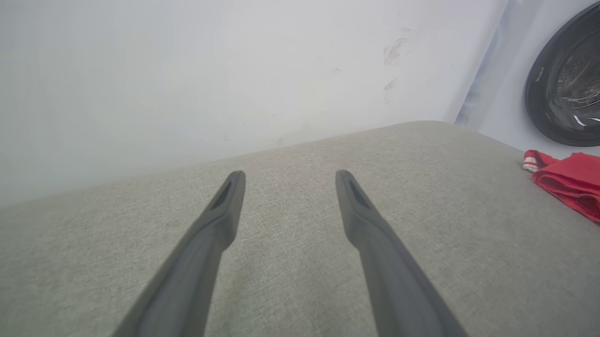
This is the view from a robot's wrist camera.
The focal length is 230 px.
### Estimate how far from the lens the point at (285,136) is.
0.561 m

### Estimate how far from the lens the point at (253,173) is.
0.271 m

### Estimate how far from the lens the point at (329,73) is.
0.533 m

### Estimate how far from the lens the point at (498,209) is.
0.234 m

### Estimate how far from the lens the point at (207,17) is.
0.362 m

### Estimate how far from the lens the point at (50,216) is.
0.197 m

